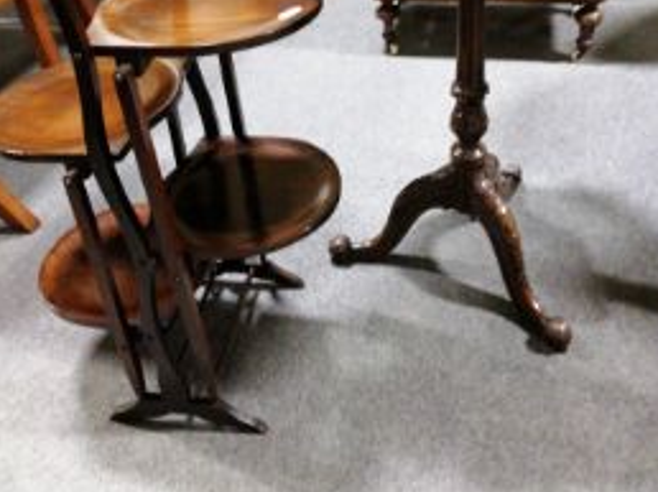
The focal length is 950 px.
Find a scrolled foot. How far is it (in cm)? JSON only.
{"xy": [192, 411], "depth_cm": 156.2}
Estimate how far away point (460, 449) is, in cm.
149.2
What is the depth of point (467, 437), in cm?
151.2
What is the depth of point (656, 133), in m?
2.207
